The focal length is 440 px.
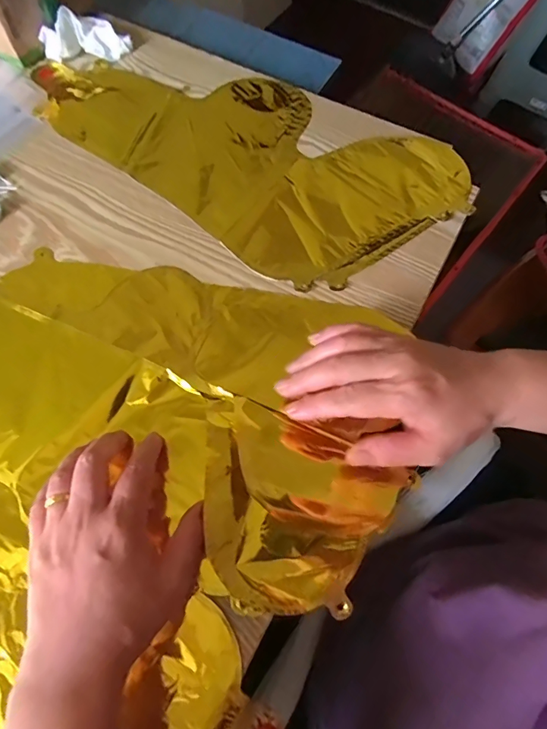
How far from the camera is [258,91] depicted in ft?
1.572

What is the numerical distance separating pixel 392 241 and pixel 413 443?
0.204 metres

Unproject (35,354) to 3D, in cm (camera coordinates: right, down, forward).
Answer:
(-19.2, -0.8, 35.5)

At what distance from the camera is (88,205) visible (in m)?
0.421

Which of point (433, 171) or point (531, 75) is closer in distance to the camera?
point (433, 171)

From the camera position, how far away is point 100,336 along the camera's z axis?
0.358 metres

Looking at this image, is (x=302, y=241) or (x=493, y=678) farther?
(x=302, y=241)

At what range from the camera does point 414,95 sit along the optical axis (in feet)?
2.916

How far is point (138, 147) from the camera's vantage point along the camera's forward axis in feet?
1.471

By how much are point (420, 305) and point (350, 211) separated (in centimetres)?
11.7

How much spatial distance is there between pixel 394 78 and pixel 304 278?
0.742m

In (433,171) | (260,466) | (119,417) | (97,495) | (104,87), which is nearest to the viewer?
(97,495)

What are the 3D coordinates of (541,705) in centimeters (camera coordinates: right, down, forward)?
(12.1, 15.3, 19.8)

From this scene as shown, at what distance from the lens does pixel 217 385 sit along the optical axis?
0.343 metres

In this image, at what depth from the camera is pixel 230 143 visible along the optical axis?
453 mm

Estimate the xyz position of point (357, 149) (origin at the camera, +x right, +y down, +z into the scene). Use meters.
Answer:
(0.085, -0.216, 0.443)

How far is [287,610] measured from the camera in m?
0.287

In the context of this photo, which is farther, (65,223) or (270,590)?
(65,223)

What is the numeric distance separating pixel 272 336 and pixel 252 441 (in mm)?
95

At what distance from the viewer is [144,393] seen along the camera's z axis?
0.342m

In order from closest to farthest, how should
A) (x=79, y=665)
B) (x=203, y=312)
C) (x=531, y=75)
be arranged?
(x=79, y=665)
(x=203, y=312)
(x=531, y=75)

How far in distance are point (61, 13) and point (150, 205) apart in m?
0.260

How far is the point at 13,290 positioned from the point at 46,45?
0.313 meters
